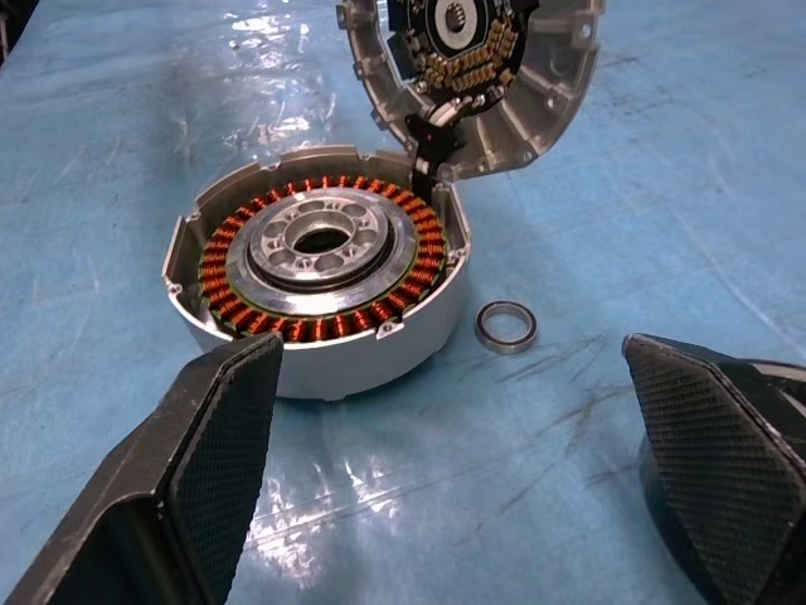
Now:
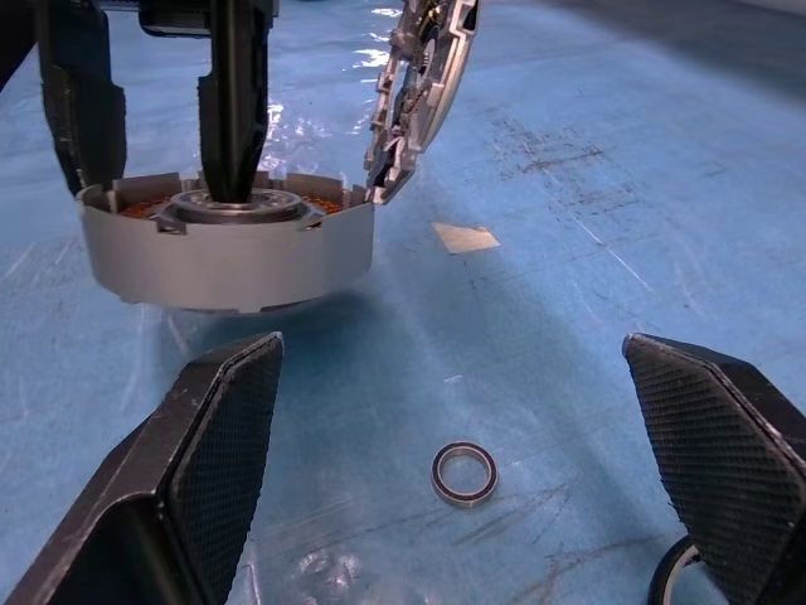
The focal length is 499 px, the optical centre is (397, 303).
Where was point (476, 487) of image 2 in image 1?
[518, 336]
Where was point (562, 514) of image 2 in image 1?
[598, 358]
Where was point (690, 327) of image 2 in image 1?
[722, 208]
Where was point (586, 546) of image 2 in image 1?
[620, 382]
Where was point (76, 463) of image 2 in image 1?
[147, 323]
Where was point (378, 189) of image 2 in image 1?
moved
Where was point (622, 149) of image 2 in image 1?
[657, 55]
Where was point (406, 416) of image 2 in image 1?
hidden
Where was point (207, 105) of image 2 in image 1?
moved
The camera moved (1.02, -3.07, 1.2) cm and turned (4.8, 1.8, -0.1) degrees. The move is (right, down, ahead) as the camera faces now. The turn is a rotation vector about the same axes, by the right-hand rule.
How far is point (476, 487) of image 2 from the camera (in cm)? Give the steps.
Same point in image 1: (518, 336)
Lens distortion: small
Without the rotation = (518, 336) rotated by (-4.8, -1.8, 0.1) degrees = (502, 378)
Disparity in y = 378 − 487 = -109 px
Pixels from centre = 378 − 303 = 75 px
Depth = (focal length × move down − pixels from centre × move ahead) ÷ disparity = (499 × (-3.07) − 75 × 1.2) ÷ (-109) = (-1531.93 − 90) ÷ (-109) = -1621.93 ÷ (-109) = 14.9 cm
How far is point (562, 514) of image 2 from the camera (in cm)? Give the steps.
Same point in image 1: (598, 358)
Lens distortion: small
Without the rotation = (598, 358) rotated by (-4.8, -1.8, 0.1) degrees = (582, 400)
Disparity in y = 400 − 514 = -114 px
Pixels from centre = 400 − 303 = 97 px
Depth = (focal length × move down − pixels from centre × move ahead) ÷ disparity = (499 × (-3.07) − 97 × 1.2) ÷ (-114) = (-1531.93 − 116.4) ÷ (-114) = -1648.33 ÷ (-114) = 14.5 cm
